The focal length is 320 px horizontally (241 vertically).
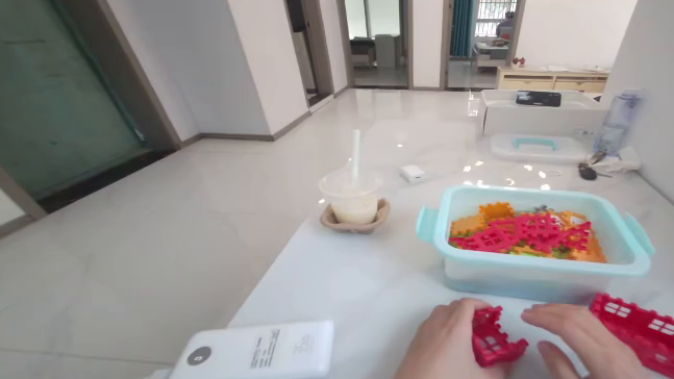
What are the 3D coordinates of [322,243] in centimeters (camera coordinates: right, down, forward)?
(-1.7, 11.5, 57.4)

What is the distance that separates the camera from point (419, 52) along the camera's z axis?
3585 millimetres

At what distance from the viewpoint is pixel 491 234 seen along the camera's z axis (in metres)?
0.42

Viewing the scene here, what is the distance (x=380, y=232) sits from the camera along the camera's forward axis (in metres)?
0.58

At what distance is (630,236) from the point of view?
32.2 cm

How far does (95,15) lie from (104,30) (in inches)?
4.05

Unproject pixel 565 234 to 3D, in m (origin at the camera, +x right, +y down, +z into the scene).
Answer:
(0.296, 0.082, 0.373)

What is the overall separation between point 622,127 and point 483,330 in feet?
2.34

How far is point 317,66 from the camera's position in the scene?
12.671 ft

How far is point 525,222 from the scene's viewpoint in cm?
40.6

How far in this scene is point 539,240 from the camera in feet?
1.25

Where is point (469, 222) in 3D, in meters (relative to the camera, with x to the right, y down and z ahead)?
(0.203, 0.071, 0.474)

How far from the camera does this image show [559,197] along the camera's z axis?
0.44 m

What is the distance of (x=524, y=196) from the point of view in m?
0.47
